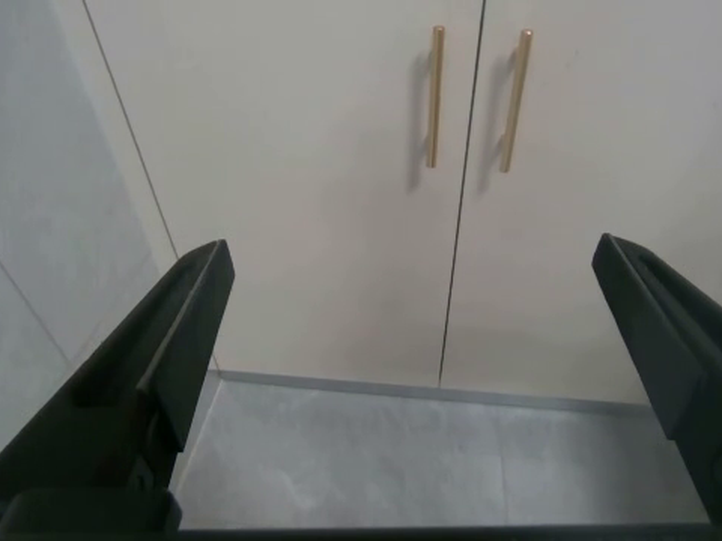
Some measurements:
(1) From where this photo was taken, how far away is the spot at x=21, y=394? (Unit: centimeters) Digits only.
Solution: 51.3
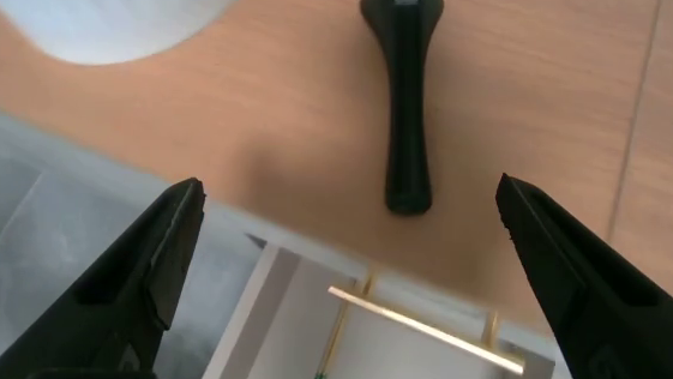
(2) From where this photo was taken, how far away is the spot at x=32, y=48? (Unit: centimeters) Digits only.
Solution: 25.6
